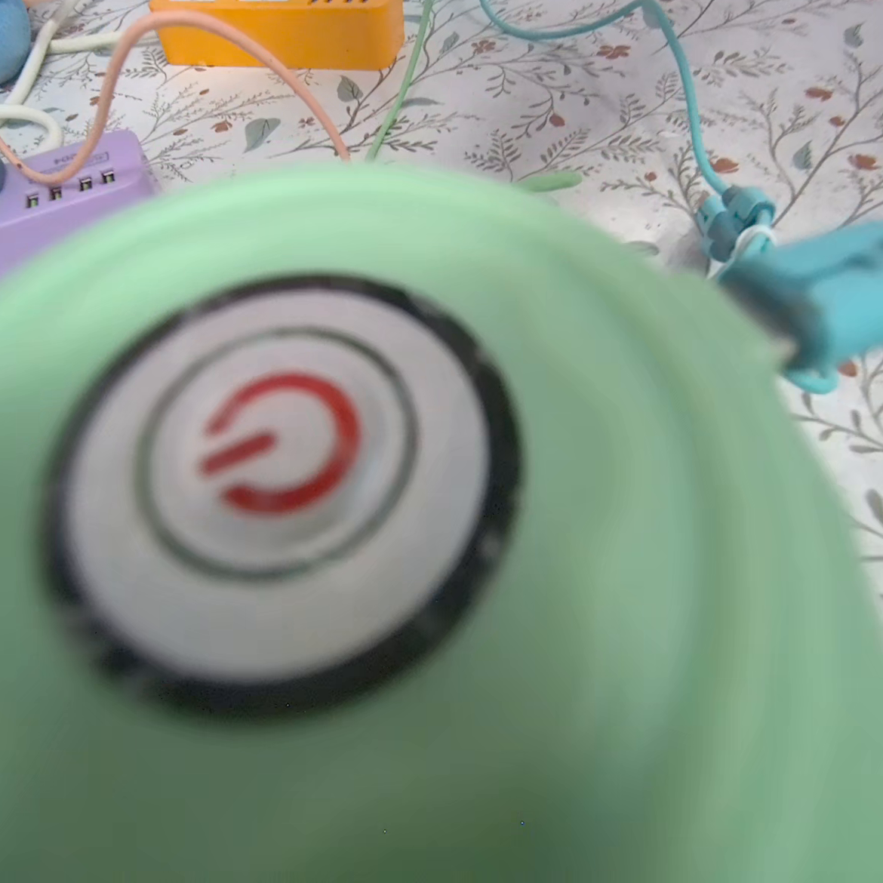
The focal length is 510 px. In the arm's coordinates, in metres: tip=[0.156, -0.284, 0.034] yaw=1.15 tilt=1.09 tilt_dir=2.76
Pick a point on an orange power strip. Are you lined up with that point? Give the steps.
Orange power strip: at (333, 23)
Where the gripper would land, going straight down: (403, 734)
Offset right in the picture ≈ -0.033 m
Offset up in the picture ≈ 0.334 m
Picture right, in the arm's axes = (cos(yaw), sin(yaw)) = (cos(1.15), sin(1.15)) = (0.408, 0.913)
Picture up, in the arm's axes = (-sin(yaw), cos(yaw)) = (-0.913, 0.408)
Move = offset right × picture right + offset up × picture up = -0.033 × (0.408, 0.913) + 0.334 × (-0.913, 0.408) = (-0.318, 0.106) m
New position = tip + move = (0.156, -0.284) + (-0.318, 0.106) = (-0.162, -0.178) m
Distance to move = √((-0.318)² + 0.106²) = 0.335 m
Lined up (within 0.02 m)? 0.335 ≥ 0.02, so no
